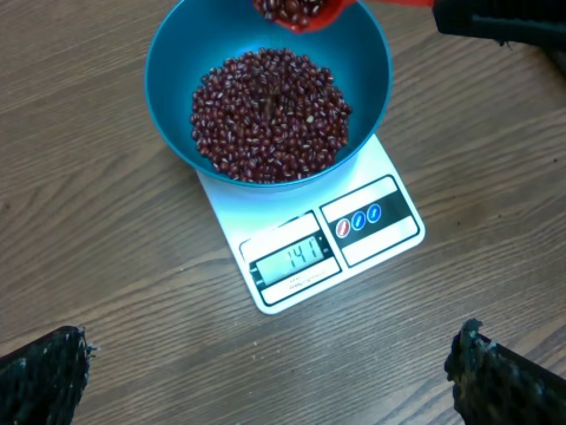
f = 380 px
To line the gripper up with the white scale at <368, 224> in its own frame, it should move 8 centimeters to the right and 8 centimeters down.
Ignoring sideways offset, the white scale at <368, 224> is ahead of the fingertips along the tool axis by 21 centimeters.
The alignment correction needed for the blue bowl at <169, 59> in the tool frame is 8 centimeters to the left and 5 centimeters up.
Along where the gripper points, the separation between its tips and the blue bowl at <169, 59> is 23 centimeters.
